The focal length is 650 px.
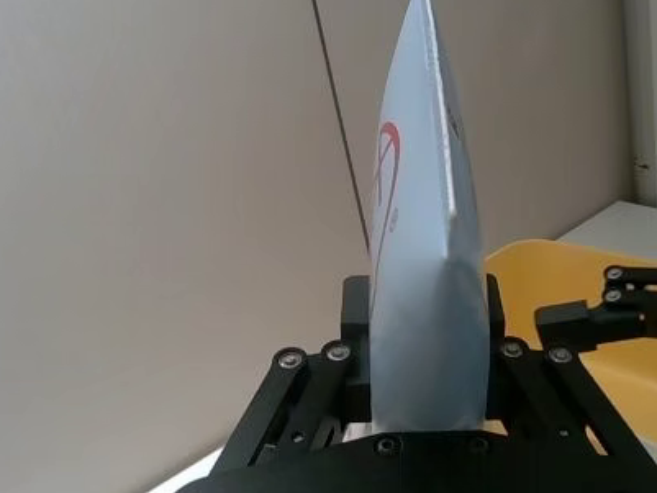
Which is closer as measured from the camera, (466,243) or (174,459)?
(466,243)

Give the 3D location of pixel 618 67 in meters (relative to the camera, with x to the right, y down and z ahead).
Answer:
(0.388, -0.239, 0.819)

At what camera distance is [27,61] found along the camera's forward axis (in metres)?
0.424

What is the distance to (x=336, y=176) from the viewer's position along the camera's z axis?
0.604m

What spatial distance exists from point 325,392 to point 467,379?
0.111ft

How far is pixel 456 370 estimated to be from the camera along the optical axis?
13.0 cm

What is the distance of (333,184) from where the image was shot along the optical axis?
60.4 cm

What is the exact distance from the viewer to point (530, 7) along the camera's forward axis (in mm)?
683

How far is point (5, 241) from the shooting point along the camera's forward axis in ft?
1.461

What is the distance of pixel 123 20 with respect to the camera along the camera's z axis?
45.0 cm

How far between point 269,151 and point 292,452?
43.7 cm

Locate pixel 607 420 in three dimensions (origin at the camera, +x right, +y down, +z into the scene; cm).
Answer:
(6.0, 3.7, 13.4)

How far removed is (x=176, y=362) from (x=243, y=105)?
0.217m

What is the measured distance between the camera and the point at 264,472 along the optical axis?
0.120m

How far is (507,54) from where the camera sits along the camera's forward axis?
2.241 ft

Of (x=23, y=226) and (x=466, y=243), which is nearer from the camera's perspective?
(x=466, y=243)

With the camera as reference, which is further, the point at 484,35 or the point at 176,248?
the point at 484,35

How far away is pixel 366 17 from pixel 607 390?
15.30 inches

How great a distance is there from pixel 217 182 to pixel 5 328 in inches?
7.12

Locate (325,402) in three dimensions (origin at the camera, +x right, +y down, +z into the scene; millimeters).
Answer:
(0, 35, 147)

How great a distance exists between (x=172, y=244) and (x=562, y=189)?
0.527 metres

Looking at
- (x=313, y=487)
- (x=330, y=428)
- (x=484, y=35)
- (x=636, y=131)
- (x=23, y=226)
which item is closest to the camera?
(x=313, y=487)

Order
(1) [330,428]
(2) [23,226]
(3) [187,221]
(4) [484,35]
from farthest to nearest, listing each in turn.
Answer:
1. (4) [484,35]
2. (3) [187,221]
3. (2) [23,226]
4. (1) [330,428]
